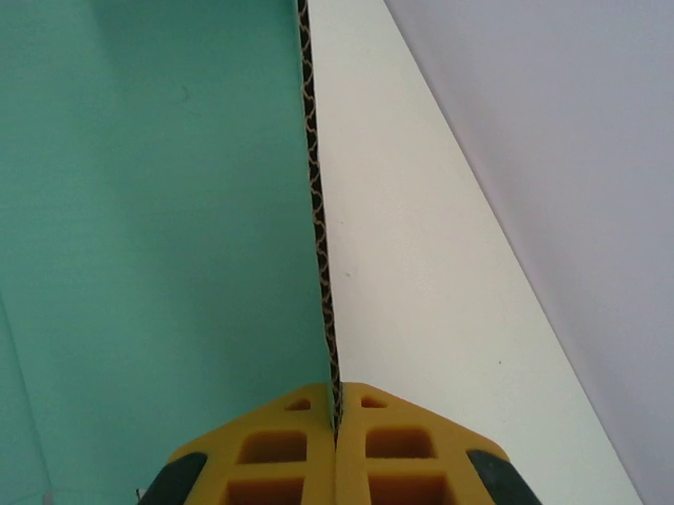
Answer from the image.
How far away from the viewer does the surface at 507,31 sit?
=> 0.435 metres
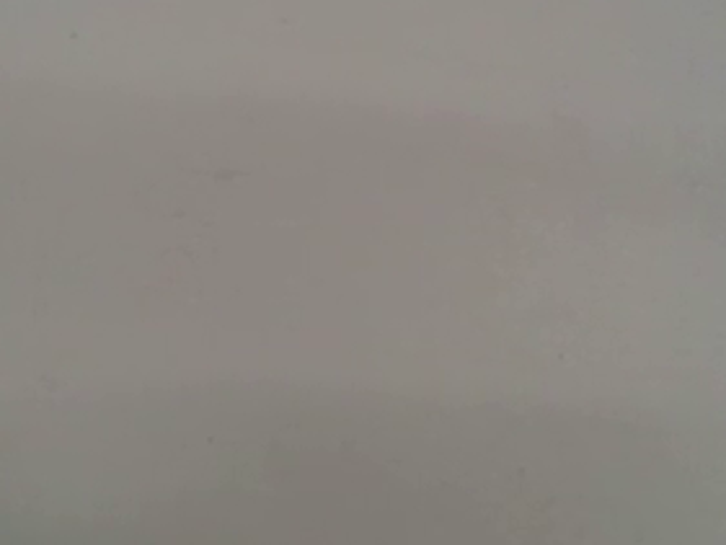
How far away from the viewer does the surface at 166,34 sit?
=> 0.224 metres
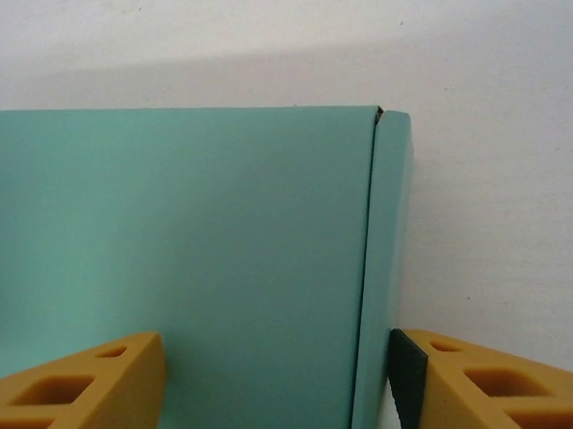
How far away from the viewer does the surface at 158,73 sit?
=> 0.140 metres
